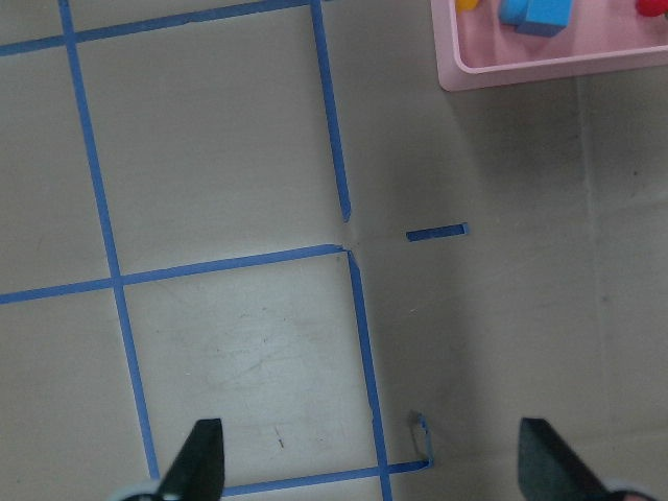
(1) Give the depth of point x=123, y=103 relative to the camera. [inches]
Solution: approximately 18.6 in
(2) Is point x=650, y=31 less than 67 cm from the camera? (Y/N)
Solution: Y
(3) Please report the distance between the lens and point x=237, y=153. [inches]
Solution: approximately 18.7 in
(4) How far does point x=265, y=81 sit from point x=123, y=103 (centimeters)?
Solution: approximately 14.1 cm
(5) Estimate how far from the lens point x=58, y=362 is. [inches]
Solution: approximately 19.6 in
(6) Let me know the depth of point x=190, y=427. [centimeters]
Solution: approximately 50.4 cm
